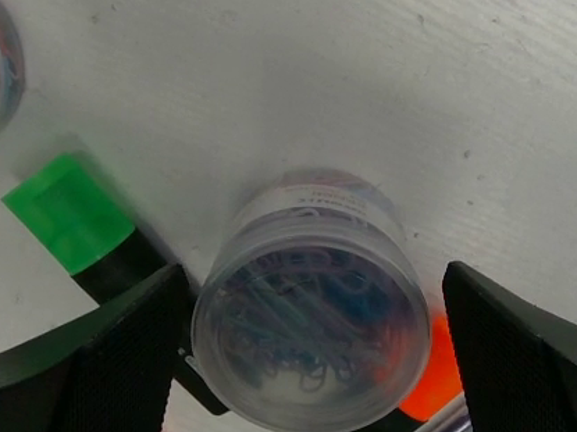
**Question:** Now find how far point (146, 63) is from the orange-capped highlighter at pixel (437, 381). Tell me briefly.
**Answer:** That's roughly 5.4 inches.

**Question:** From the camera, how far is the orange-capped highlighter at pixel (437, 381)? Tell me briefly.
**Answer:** 7.2 inches, roughly.

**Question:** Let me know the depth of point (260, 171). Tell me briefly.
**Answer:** Somewhere near 6.8 inches.

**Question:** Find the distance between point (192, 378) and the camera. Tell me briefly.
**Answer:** It's 7.6 inches away.

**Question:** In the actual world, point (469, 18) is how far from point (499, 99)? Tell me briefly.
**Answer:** 1.0 inches

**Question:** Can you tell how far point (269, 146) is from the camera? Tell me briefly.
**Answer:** Estimated at 6.7 inches.

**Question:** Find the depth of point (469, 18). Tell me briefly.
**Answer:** It's about 6.0 inches away.

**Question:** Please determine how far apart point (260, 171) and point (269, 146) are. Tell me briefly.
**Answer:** Looks like 0.3 inches.

